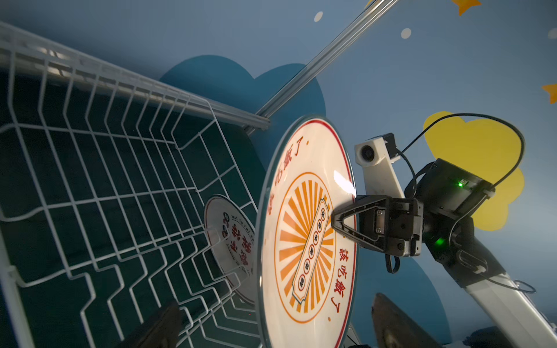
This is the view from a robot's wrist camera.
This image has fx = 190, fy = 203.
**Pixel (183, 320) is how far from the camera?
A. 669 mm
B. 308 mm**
B.

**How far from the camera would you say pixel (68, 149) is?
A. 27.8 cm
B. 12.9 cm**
A.

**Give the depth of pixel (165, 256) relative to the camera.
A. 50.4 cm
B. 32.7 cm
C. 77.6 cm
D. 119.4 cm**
B.

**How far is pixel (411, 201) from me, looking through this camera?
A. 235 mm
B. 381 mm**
A.

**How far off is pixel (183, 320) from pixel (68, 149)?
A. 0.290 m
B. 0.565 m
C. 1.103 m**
A.

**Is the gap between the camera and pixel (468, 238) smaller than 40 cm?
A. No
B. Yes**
B.

